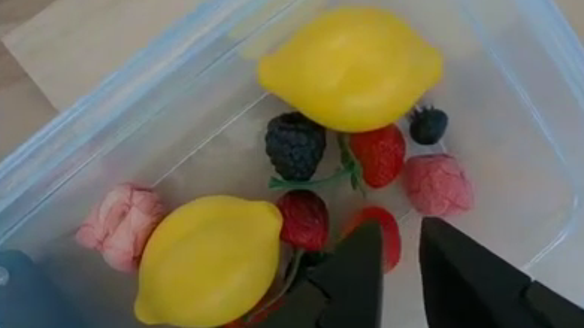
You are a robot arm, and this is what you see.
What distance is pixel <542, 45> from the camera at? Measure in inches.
4.5
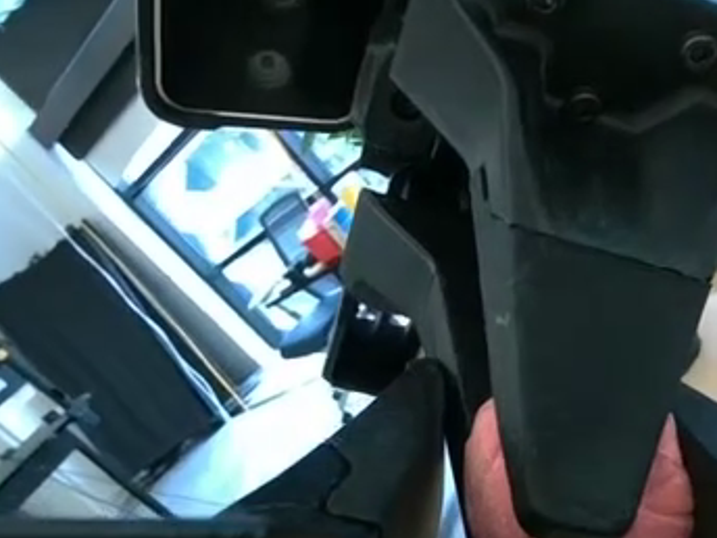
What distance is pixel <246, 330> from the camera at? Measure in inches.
196.7
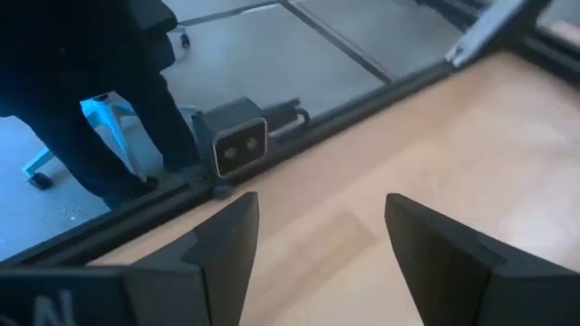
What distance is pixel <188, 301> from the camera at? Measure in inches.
2.4
